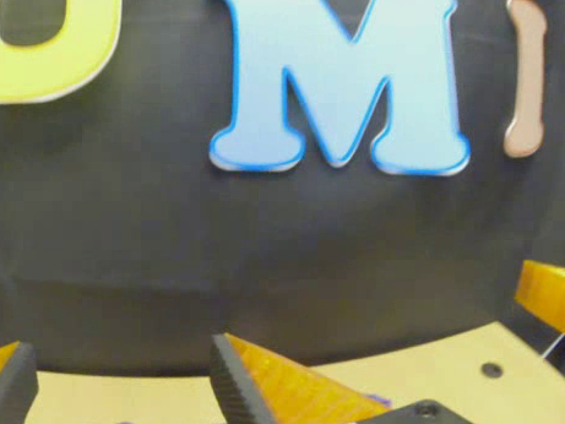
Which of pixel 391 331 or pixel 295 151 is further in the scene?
pixel 391 331

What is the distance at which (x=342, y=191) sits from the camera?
53.3 cm

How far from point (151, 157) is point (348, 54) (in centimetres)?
30.7

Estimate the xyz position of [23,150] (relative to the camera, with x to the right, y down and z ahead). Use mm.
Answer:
(-345, -95, 438)

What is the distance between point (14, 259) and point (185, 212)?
0.890 feet

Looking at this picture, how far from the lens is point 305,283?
0.569 m

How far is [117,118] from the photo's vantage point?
45.7 cm

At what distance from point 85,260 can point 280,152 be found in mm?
315

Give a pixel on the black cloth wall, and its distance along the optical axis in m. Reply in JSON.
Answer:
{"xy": [97, 246], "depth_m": 0.490}

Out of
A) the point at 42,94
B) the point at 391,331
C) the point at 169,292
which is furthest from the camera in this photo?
the point at 391,331

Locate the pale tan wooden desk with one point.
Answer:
(440, 374)

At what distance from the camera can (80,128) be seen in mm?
449

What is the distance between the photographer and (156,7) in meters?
0.438

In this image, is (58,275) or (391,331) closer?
(58,275)

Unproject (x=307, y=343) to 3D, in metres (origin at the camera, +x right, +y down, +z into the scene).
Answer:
(0.055, 0.237, 0.610)

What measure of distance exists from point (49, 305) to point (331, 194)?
44.8 centimetres

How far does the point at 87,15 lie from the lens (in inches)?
16.51

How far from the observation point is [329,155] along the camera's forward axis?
0.513 meters

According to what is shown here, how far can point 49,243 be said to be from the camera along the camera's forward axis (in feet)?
1.558
